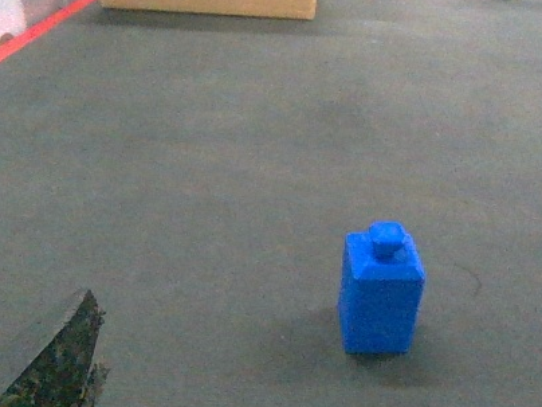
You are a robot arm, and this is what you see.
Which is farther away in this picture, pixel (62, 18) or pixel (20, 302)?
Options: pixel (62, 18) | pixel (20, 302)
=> pixel (62, 18)
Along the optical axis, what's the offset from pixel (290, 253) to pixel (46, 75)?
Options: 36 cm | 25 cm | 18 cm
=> 36 cm
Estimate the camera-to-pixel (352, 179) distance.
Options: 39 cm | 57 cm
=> 57 cm
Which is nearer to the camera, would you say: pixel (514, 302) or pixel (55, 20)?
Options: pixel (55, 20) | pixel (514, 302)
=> pixel (514, 302)
